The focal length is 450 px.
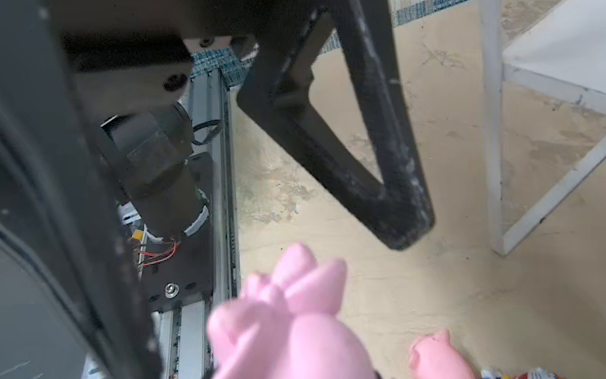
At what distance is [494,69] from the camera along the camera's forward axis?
24.7cm

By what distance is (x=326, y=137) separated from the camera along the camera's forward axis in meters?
0.137

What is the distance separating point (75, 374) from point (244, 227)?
0.611 feet

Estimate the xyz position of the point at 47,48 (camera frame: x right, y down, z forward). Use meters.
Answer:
(-0.041, -0.021, 0.069)

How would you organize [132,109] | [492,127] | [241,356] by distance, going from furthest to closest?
[492,127]
[132,109]
[241,356]

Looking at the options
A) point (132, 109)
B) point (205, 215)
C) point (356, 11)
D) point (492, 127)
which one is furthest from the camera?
point (205, 215)

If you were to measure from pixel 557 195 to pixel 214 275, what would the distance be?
0.993 feet

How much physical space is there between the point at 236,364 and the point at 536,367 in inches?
11.51

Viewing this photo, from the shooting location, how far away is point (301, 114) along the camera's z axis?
143mm

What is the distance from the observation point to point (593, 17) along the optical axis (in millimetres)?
251

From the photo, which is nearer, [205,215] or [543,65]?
[543,65]

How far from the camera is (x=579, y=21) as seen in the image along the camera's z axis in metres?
0.252

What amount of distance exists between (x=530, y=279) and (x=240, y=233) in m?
0.257

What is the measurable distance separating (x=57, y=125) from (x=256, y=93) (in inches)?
3.29

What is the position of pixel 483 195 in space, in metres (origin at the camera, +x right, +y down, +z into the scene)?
(0.157, 0.003, 0.401)

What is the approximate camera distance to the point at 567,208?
37.0 centimetres

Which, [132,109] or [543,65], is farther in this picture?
[543,65]

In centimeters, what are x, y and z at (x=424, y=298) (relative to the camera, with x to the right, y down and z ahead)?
(9.2, 7.5, 35.3)

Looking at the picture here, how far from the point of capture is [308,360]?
7.1 cm

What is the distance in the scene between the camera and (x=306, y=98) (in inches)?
5.75

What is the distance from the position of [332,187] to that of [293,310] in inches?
2.32

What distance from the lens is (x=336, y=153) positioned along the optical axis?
13.2 cm

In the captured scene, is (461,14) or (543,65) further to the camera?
(461,14)
